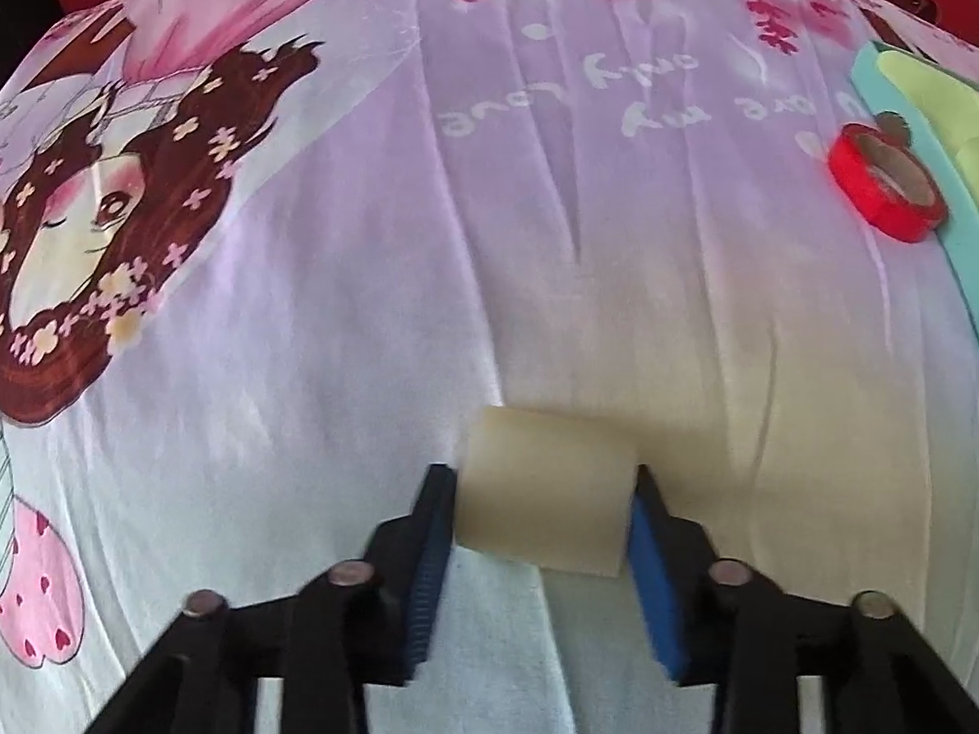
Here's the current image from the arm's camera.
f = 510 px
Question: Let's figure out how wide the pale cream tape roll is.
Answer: 3.8cm

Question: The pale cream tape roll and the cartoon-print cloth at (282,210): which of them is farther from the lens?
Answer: the cartoon-print cloth

